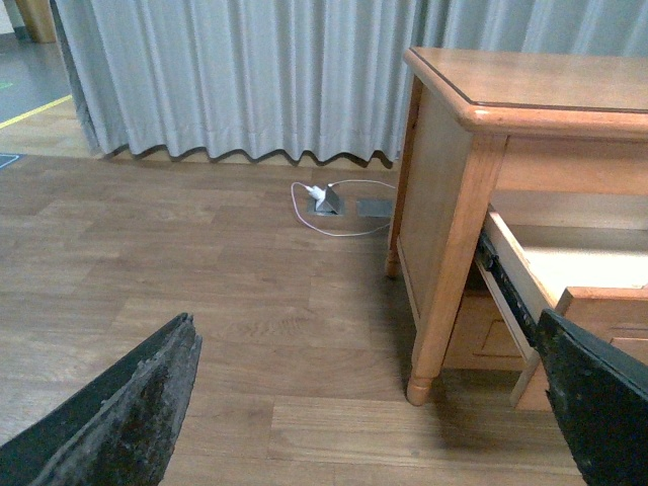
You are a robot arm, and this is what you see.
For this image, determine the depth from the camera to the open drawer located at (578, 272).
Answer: 0.506 m
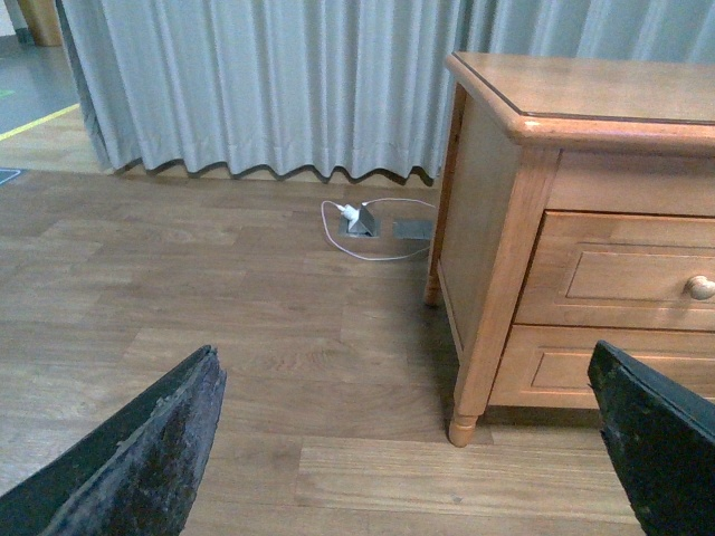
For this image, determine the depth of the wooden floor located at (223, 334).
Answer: 0.904 m
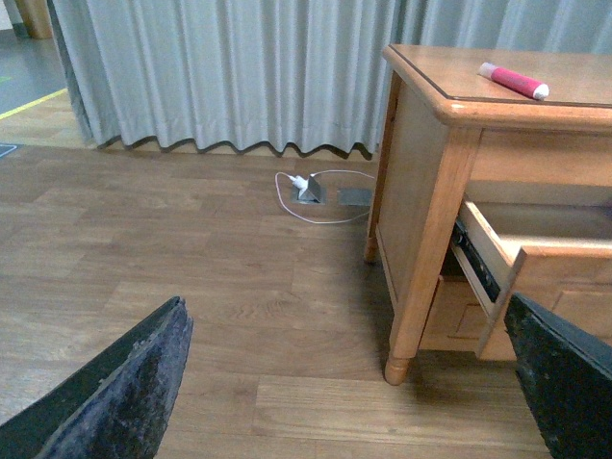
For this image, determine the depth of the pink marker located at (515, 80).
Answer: 0.422 m
